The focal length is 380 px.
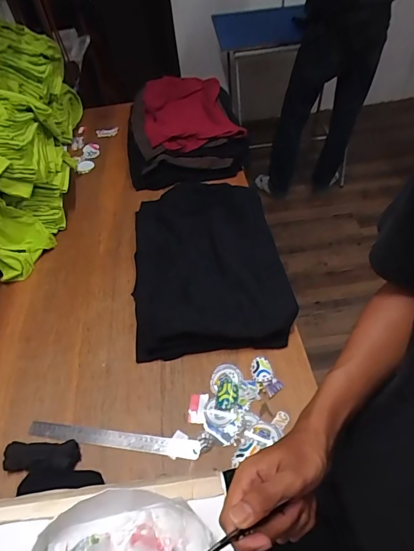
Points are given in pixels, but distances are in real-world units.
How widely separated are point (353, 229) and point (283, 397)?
1.62 m

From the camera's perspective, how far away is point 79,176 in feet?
4.03

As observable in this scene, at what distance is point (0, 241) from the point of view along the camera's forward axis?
0.95m

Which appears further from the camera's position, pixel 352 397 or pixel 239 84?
pixel 239 84

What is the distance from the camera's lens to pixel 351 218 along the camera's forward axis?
88.37 inches

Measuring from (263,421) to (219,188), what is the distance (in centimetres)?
63.5

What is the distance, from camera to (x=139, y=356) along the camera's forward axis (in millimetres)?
795

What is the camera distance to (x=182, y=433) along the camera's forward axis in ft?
2.31

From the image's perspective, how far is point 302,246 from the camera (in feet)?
6.82

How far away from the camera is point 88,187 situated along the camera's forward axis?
1.17m

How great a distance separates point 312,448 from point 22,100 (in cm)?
106.4

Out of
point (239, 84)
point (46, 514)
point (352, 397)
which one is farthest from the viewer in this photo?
point (239, 84)

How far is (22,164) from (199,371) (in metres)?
0.65

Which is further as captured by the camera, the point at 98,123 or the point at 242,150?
the point at 98,123

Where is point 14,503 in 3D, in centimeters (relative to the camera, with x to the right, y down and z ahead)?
(-25.4, 30.1, 50.5)

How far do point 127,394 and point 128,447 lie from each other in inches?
4.17

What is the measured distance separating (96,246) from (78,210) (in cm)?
15.2

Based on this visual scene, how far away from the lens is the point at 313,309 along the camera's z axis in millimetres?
1802

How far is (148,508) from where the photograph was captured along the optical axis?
0.48 meters

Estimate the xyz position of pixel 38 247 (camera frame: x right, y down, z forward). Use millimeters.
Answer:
(-447, -74, 1013)

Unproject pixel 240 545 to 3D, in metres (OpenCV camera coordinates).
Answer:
(0.028, 0.222, 0.314)

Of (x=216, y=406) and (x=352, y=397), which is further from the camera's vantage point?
(x=216, y=406)

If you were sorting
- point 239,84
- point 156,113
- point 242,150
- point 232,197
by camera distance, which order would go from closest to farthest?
point 232,197 < point 242,150 < point 156,113 < point 239,84
